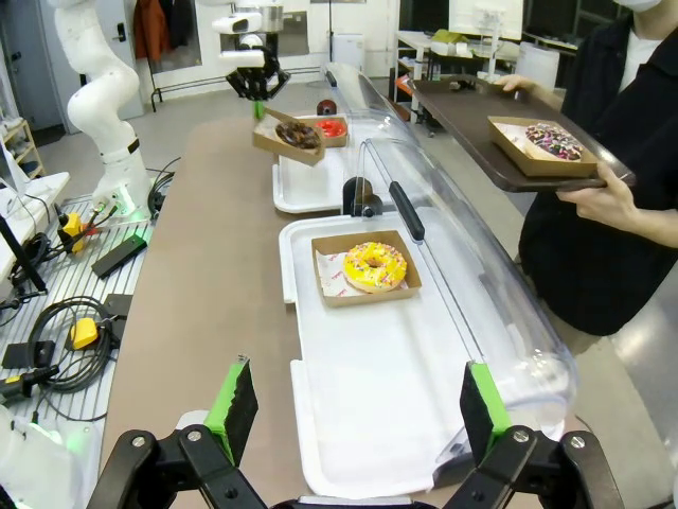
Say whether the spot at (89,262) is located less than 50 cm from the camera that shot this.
No
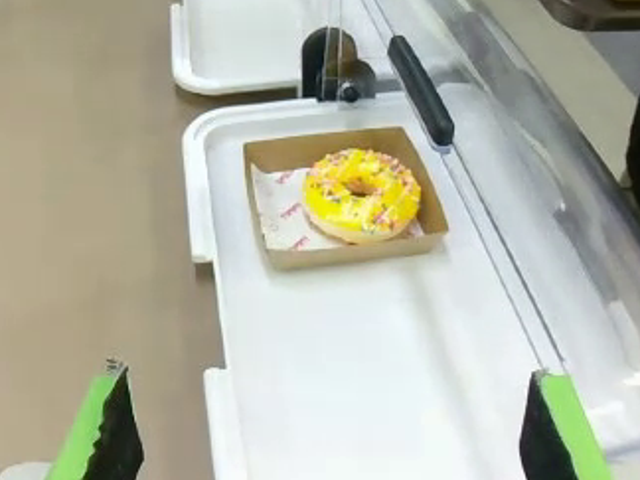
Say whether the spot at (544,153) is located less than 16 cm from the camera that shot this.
No
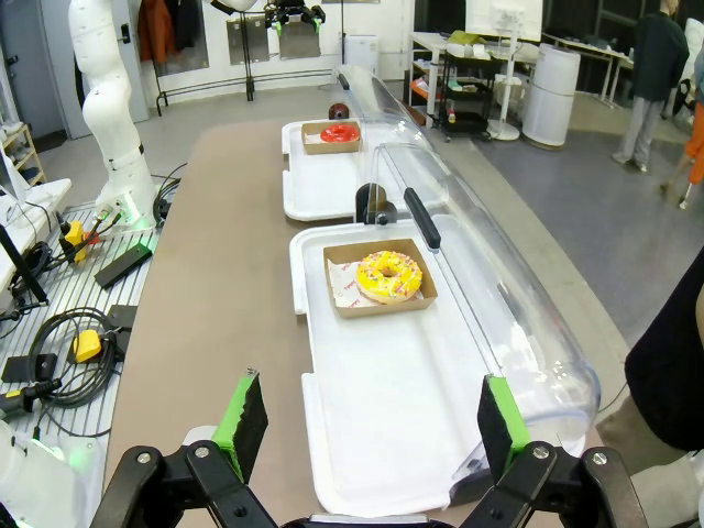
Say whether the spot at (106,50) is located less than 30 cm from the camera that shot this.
No
